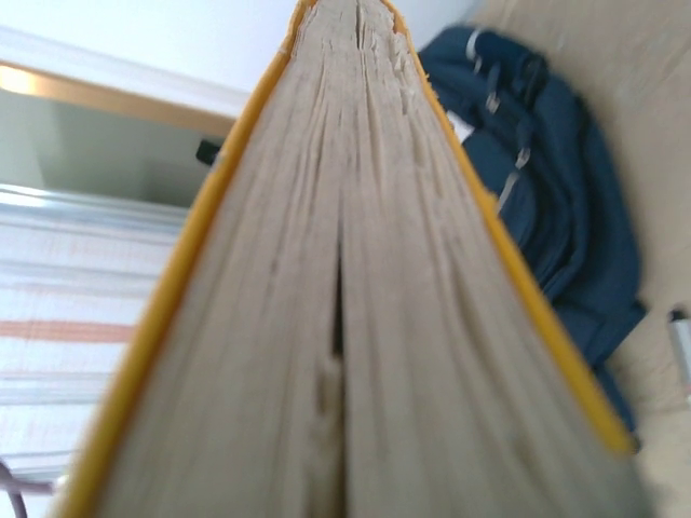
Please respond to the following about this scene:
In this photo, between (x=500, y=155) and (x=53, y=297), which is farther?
(x=53, y=297)

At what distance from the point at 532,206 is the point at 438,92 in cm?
21.8

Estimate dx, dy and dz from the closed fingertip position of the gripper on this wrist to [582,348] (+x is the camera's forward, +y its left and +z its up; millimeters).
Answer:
(211, -172, -32)

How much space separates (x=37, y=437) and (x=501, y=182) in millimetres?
738

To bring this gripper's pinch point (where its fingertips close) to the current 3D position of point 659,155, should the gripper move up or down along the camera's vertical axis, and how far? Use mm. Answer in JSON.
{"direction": "up", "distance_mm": 110}

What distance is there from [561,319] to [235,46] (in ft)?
1.847

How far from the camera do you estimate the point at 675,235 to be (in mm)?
301

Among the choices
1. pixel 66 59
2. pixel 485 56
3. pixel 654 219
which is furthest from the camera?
pixel 66 59

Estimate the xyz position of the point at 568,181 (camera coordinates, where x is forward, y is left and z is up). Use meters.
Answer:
(0.328, -0.175, 0.058)

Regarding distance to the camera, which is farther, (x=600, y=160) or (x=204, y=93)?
(x=204, y=93)

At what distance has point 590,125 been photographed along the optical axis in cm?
34.9

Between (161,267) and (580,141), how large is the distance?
73.7cm

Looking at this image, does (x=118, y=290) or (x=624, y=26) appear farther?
(x=118, y=290)

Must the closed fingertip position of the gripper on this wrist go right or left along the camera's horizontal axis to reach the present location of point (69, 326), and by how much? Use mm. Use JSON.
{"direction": "left", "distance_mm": 464}

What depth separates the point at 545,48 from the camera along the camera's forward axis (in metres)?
0.429

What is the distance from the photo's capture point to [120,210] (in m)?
0.824

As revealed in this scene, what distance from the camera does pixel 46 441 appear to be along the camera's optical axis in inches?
25.14

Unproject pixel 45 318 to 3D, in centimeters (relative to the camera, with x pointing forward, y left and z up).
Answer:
(70.4, 49.7, -10.4)

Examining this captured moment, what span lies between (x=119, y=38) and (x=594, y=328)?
0.671m

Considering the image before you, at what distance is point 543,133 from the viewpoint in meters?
0.356

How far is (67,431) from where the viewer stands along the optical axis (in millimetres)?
655

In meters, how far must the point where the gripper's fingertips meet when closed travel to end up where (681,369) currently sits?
0.304

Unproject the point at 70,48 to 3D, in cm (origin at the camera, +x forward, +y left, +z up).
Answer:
(59.3, 38.3, 29.3)

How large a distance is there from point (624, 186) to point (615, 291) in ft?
0.308

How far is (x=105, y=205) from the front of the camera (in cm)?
81.5

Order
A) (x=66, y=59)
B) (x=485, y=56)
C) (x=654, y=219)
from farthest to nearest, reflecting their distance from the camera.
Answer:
(x=66, y=59), (x=485, y=56), (x=654, y=219)

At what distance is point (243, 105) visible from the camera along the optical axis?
0.717 metres
